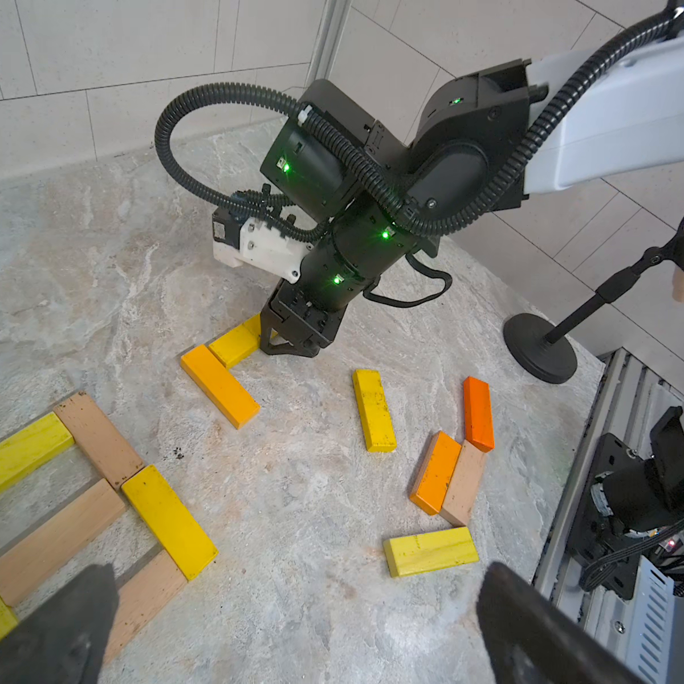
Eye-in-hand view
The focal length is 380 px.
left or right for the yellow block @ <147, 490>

left

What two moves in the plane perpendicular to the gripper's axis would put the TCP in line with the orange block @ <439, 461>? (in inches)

right 6.0 inches; down 7.4 inches

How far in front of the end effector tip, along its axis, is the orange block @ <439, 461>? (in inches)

9.9 inches

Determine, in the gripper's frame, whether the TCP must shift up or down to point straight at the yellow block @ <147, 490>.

down

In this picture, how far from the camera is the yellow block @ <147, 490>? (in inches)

12.2 inches

